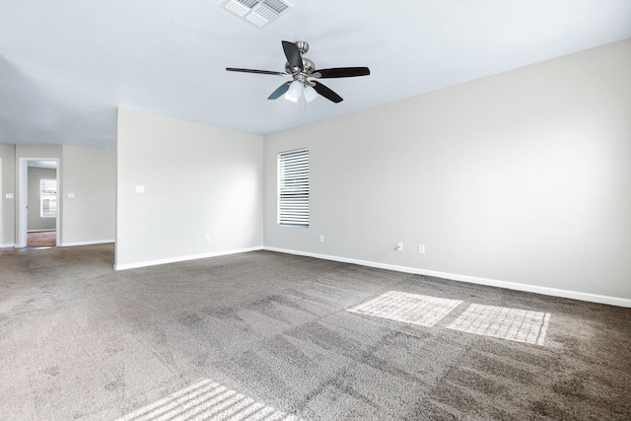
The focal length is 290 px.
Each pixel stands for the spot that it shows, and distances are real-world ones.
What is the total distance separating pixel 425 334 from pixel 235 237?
4.65m

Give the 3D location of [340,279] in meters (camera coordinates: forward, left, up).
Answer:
(3.95, -0.35, -0.95)

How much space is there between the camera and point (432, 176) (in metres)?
4.08

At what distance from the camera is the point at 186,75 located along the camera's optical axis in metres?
3.48

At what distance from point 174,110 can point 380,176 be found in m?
3.58

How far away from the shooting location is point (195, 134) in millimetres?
5473

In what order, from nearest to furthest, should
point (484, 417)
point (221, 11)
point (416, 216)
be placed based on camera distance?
point (484, 417)
point (221, 11)
point (416, 216)

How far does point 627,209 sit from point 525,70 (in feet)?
5.98

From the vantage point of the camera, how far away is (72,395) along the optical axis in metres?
1.52

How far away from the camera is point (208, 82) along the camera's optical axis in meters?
3.68

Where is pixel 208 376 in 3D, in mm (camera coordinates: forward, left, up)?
(1695, 635, -984)

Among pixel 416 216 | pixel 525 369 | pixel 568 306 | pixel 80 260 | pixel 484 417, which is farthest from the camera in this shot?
pixel 80 260

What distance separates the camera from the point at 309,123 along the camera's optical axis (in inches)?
222

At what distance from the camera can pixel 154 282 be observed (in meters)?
3.78

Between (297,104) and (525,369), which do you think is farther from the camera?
(297,104)

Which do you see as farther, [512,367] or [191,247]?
[191,247]

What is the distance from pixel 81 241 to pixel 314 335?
26.3 ft

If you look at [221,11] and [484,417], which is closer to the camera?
[484,417]

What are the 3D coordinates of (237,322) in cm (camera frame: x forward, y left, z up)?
(249, 68, -98)

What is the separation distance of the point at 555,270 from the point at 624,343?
3.90 feet

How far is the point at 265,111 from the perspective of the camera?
15.9 ft

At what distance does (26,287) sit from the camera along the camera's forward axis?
3.59 meters

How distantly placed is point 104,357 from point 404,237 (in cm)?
374
